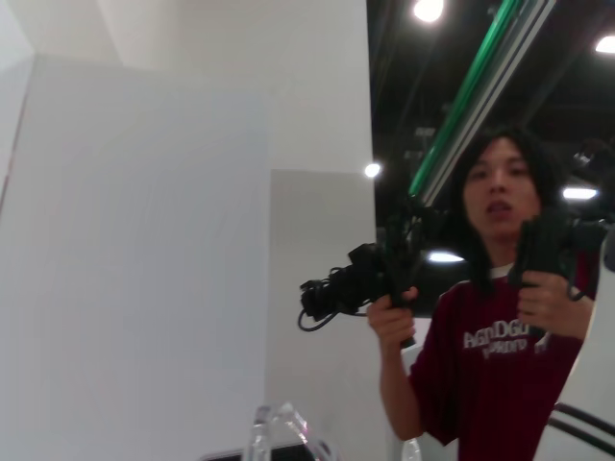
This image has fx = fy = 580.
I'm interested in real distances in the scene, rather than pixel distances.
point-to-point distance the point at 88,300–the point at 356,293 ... 41.7 centimeters
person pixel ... 489,327
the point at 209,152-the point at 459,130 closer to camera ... The point at 209,152
